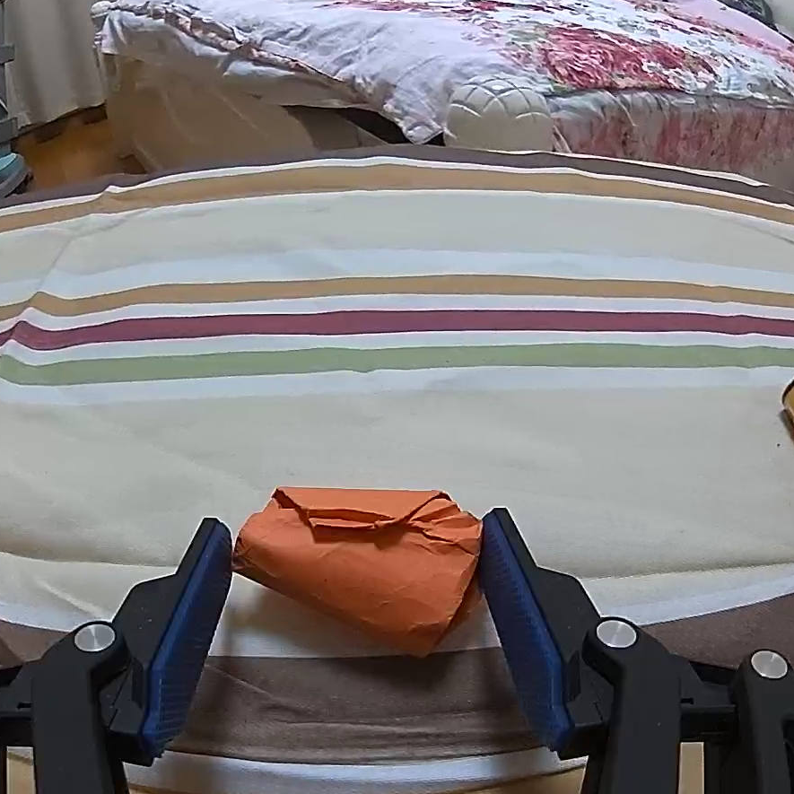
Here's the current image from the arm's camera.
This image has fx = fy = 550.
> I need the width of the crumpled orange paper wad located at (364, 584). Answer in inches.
about 1.2 in
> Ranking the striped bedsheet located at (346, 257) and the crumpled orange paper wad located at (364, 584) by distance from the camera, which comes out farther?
the striped bedsheet
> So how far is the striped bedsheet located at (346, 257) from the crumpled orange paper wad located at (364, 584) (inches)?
about 5.9 in
